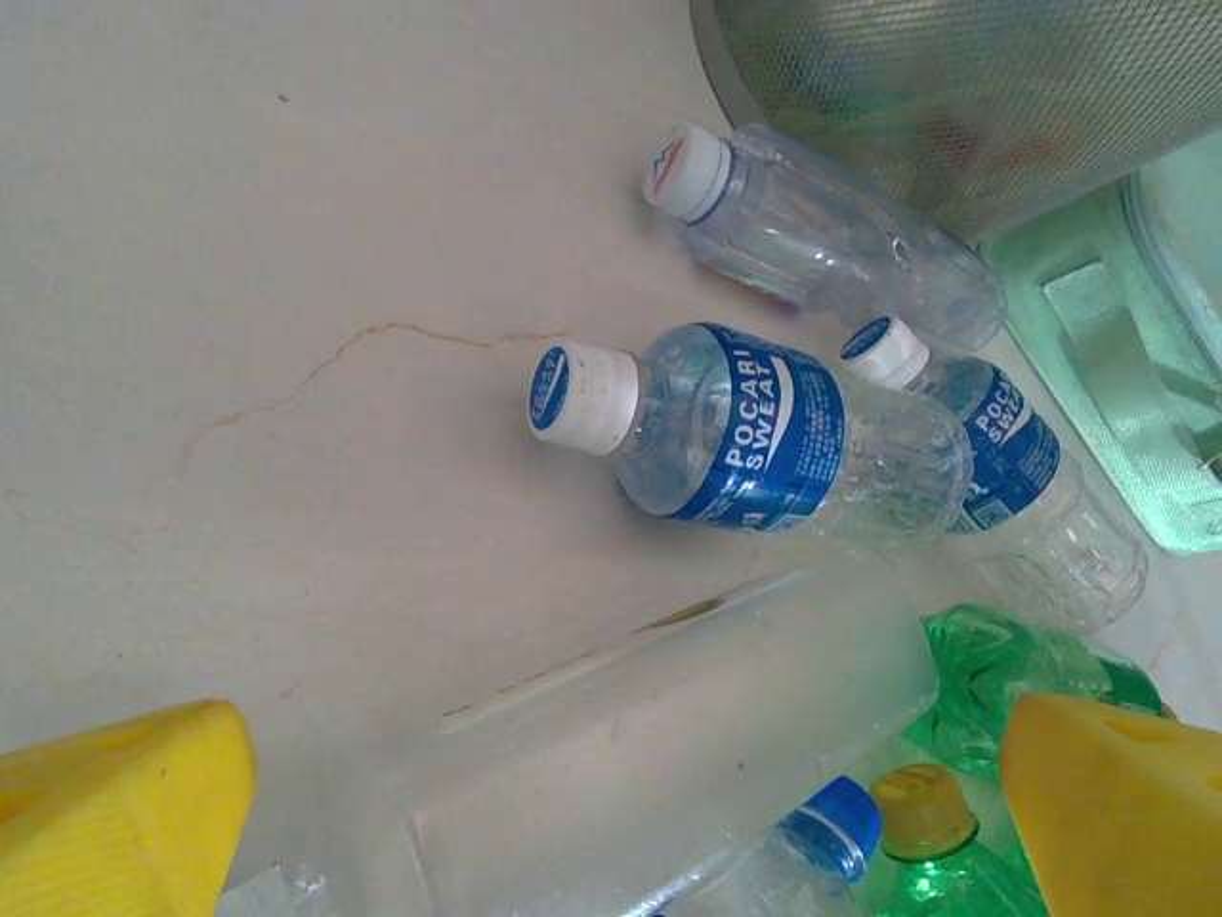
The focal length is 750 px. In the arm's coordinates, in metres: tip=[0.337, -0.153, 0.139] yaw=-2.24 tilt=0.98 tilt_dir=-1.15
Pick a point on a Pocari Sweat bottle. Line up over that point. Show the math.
Pocari Sweat bottle: pixel (764, 430)
Spot straight below the gripper: (352, 746)
Offset right in the picture: about 0.089 m
Offset up in the picture: about 0.084 m
Picture right, in the arm's axes = (cos(yaw), sin(yaw)) = (cos(-2.24), sin(-2.24)) = (-0.620, -0.784)
Picture up, in the arm's axes = (-sin(yaw), cos(yaw)) = (0.784, -0.620)
Move = offset right * picture right + offset up * picture up = 0.089 * (-0.620, -0.784) + 0.084 * (0.784, -0.620) = (0.011, -0.122) m
New position = tip + move = (0.337, -0.153) + (0.011, -0.122) = (0.348, -0.275) m
Distance to move = sqrt(0.011^2 + (-0.122)^2) = 0.122 m
Already lined up (within 0.02 m)? 0.122 >= 0.02, so no
